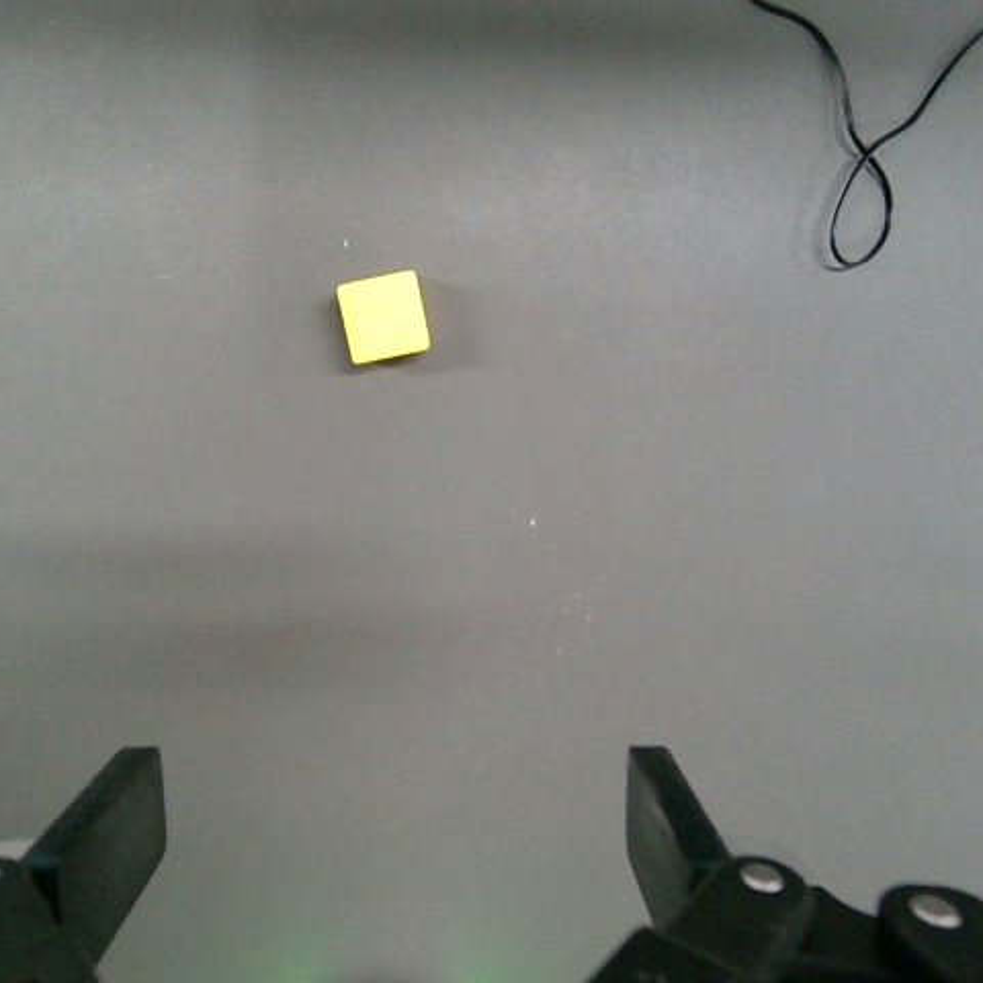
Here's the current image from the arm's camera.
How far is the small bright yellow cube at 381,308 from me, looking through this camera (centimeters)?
50.3 centimeters

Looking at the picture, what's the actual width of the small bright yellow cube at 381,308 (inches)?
1.9 inches

